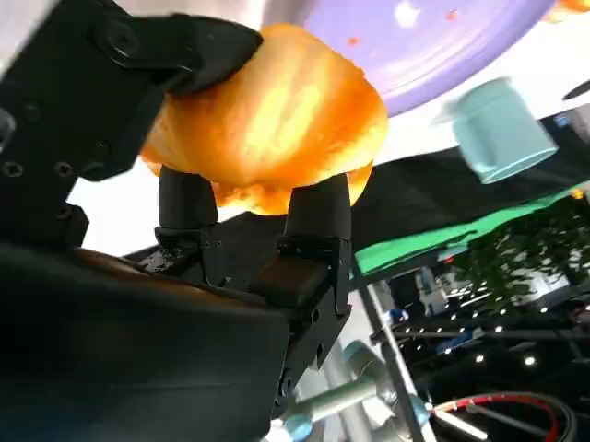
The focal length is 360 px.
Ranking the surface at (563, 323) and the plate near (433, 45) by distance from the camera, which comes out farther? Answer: surface at (563, 323)
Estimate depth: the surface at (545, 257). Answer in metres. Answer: 3.74
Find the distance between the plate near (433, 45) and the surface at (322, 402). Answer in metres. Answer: 1.11
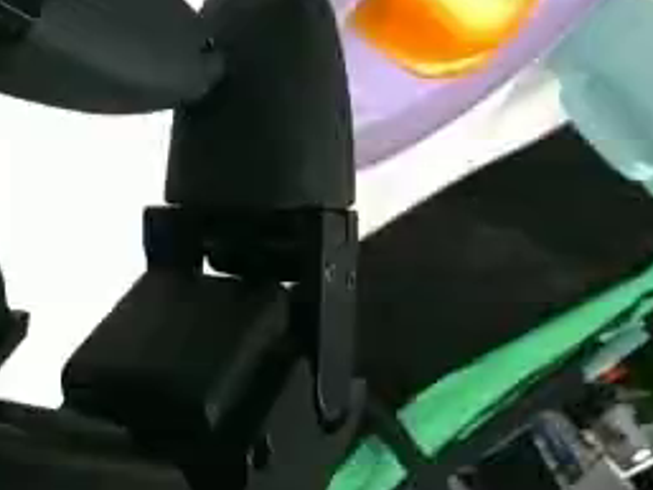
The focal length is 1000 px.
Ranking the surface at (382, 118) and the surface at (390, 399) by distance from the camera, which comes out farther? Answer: surface at (390, 399)
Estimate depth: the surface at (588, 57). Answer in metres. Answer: 0.55
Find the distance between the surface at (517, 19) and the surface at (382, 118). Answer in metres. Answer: 0.11
